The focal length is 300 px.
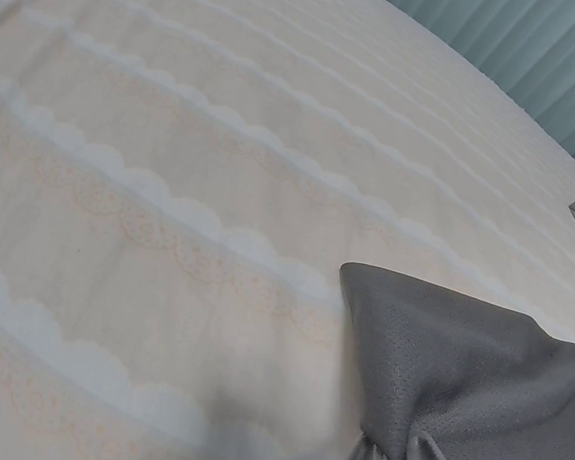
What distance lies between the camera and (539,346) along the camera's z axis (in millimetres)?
140

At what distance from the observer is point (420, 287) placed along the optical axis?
13.7 centimetres

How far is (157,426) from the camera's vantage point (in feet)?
0.291

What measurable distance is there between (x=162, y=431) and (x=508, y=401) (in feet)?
0.512

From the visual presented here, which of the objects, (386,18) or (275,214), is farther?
(386,18)

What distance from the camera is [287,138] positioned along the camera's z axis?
204mm

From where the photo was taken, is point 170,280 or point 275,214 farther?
point 275,214

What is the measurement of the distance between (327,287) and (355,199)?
70 millimetres

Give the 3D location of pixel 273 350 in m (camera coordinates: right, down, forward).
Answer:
(-0.007, 0.047, 0.117)

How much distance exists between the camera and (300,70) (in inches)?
10.88

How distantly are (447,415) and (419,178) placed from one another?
18.9 centimetres

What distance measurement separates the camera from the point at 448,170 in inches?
10.59

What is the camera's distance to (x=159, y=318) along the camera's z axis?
4.43 inches

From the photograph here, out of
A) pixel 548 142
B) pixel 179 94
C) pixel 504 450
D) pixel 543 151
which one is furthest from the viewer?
pixel 548 142

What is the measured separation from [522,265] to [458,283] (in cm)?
11.2

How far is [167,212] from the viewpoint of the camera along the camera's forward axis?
0.143m

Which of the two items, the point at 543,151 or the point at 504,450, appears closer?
the point at 504,450

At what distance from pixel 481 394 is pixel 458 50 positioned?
5.101 feet

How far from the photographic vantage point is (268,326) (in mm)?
123

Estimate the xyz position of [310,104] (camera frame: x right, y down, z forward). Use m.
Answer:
(0.014, -0.101, 0.243)

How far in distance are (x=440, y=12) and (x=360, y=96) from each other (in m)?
1.308

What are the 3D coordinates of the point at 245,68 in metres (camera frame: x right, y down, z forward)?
(-0.039, -0.130, 0.245)

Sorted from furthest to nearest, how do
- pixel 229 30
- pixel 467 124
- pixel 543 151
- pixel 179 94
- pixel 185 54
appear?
1. pixel 543 151
2. pixel 467 124
3. pixel 229 30
4. pixel 185 54
5. pixel 179 94
